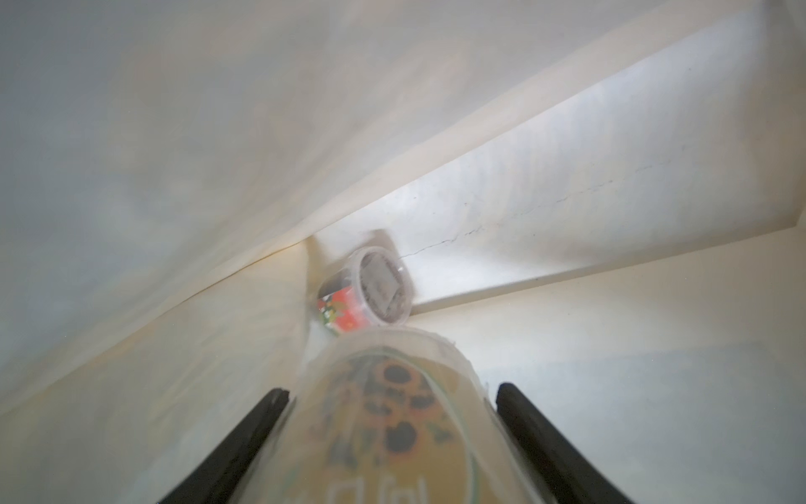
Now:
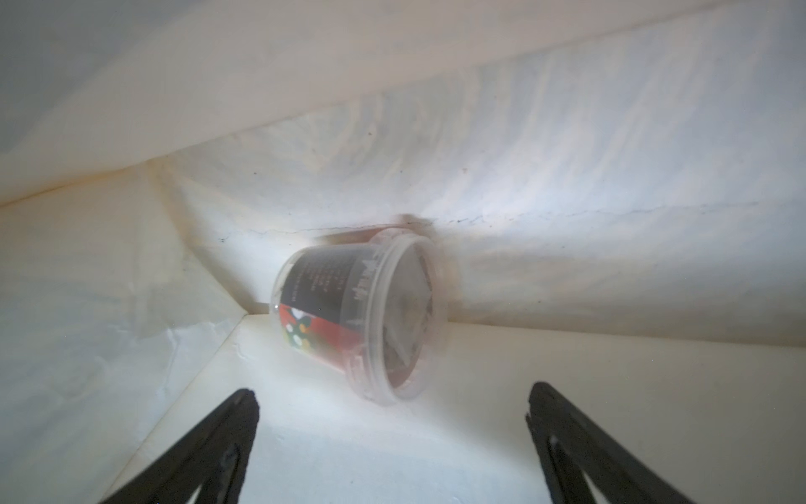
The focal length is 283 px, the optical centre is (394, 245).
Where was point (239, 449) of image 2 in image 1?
on the gripper
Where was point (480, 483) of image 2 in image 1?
hidden
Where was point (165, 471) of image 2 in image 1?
on the gripper
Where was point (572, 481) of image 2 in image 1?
on the gripper
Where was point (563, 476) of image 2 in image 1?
on the gripper
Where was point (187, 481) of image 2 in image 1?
on the gripper
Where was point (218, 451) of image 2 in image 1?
on the gripper
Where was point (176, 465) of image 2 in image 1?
on the gripper
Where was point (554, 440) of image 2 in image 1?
on the gripper
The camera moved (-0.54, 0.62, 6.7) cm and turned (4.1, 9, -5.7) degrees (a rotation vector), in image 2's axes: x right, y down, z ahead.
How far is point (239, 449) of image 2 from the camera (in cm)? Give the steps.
In image 1: it moves with the camera, so can't triangulate
Depth by eye ≈ 8.6 cm
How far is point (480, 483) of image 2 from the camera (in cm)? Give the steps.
In image 1: hidden, so can't triangulate
Depth by eye ≈ 14.7 cm
